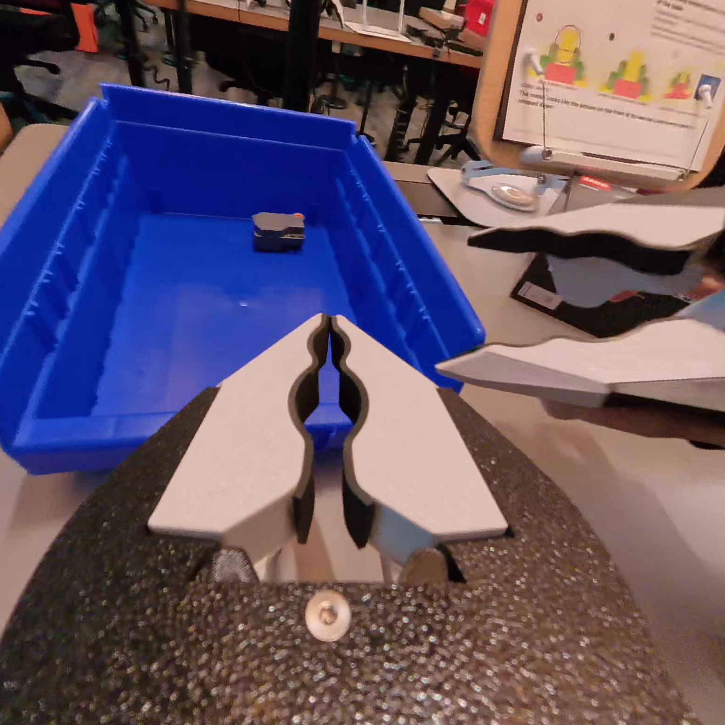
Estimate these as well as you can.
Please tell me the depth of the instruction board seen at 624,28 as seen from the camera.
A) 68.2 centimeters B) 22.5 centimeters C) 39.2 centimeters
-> C
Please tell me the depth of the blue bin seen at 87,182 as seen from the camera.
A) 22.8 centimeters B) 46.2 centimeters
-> A
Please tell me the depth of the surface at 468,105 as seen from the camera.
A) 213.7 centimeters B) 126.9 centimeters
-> A
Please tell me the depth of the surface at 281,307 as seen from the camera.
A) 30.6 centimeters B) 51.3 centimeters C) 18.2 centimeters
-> A
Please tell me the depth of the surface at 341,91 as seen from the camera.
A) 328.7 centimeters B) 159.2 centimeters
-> A
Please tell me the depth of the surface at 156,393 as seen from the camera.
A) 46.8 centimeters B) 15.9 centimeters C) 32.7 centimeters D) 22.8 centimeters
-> D
